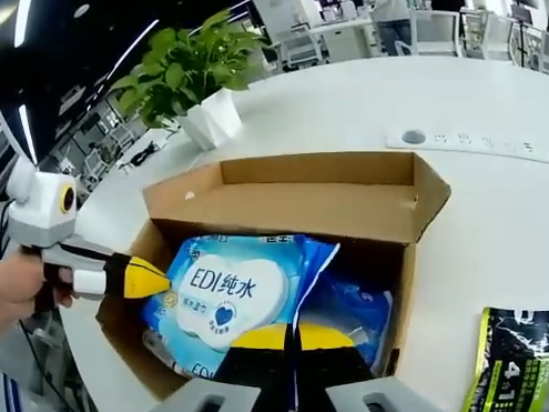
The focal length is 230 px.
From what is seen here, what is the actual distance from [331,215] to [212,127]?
448 millimetres

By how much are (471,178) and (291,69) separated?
3444 millimetres

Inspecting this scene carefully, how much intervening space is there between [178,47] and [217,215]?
1.421 ft

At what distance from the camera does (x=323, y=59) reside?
2.580m

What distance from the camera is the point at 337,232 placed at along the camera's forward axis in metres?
0.149

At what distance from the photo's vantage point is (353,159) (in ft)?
0.884

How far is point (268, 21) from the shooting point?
4016 mm

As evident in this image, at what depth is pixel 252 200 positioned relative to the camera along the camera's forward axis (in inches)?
10.54

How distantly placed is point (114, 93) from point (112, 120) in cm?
79.0

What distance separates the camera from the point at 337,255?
0.517ft

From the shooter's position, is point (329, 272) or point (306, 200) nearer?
point (329, 272)

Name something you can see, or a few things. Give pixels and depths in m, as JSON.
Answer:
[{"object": "open shoe box", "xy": [319, 211], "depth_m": 0.196}]

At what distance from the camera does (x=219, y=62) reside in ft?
1.401

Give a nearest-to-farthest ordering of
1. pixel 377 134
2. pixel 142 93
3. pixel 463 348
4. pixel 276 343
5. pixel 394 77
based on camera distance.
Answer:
pixel 276 343 → pixel 463 348 → pixel 377 134 → pixel 142 93 → pixel 394 77

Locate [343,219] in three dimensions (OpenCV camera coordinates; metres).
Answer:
(0.052, 0.010, 0.172)

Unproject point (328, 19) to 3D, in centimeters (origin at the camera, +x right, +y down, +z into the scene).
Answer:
(109.5, -421.8, 389.6)

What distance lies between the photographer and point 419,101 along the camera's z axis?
14.79 inches

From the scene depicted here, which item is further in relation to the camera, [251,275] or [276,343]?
[251,275]
